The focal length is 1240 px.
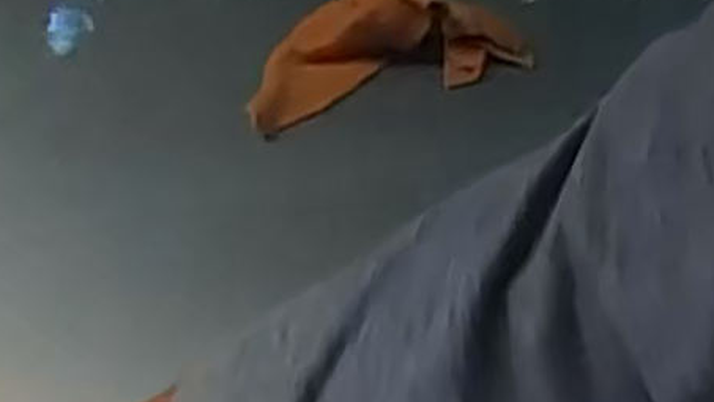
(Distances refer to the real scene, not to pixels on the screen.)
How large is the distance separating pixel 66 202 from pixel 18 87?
0.222 metres

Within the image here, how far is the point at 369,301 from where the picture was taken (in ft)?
0.842

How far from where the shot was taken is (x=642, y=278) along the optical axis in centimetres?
20.8

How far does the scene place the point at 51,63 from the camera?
164.6 centimetres

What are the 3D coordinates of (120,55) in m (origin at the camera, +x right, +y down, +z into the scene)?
(-0.324, -0.199, 1.709)

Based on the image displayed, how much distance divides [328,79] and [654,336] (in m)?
0.519

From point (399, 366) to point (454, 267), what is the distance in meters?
0.022

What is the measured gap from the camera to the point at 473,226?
253mm

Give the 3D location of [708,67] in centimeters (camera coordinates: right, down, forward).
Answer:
(5.7, -2.2, 20.4)

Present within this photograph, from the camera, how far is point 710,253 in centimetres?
19.4

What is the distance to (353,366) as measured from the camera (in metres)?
0.253

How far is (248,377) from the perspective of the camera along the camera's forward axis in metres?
0.276

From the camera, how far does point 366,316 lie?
0.839 feet

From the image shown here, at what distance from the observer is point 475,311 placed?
0.772 ft

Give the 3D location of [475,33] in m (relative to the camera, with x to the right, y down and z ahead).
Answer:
(0.069, -0.097, 0.726)
